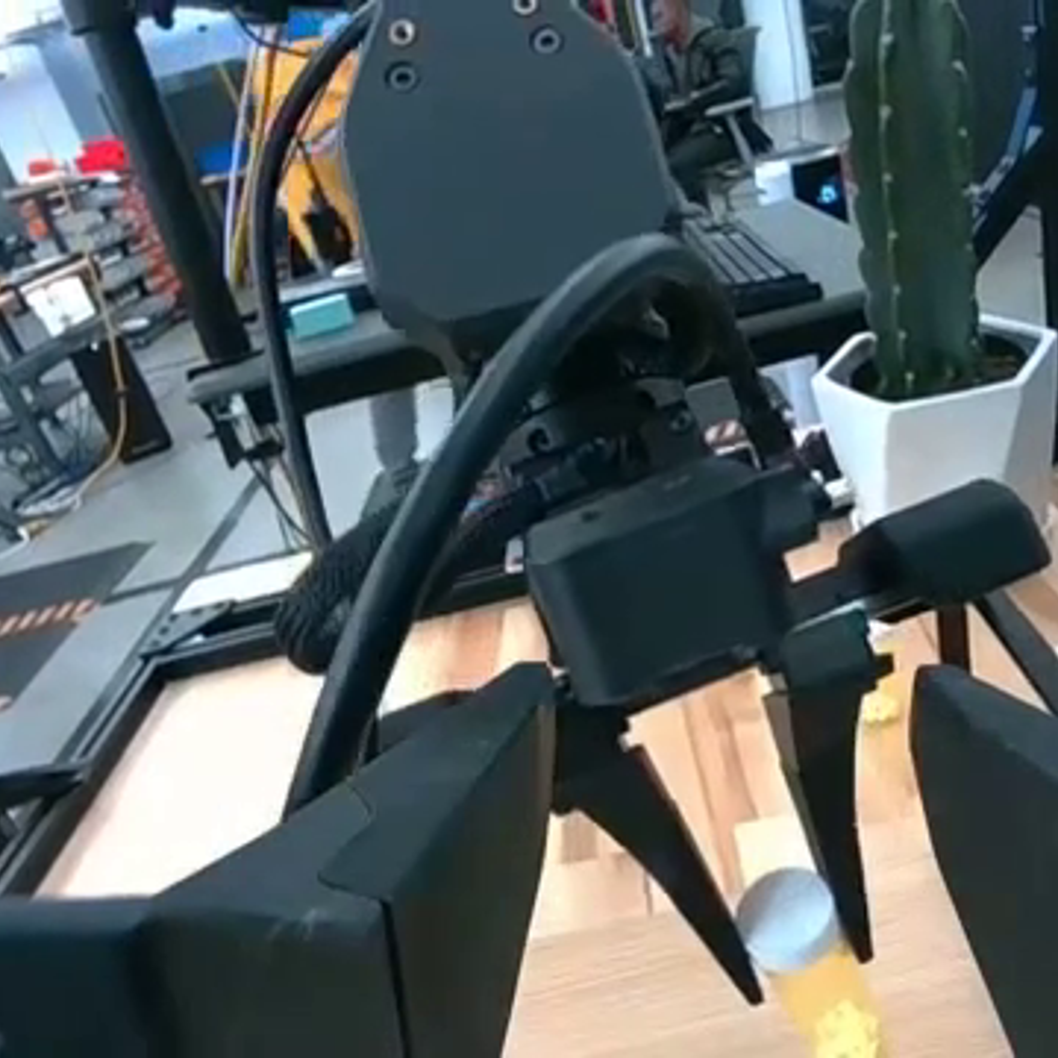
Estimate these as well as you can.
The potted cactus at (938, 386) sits 557 mm from the camera.
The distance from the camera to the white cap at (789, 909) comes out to 241 mm.
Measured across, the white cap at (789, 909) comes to 24 mm.
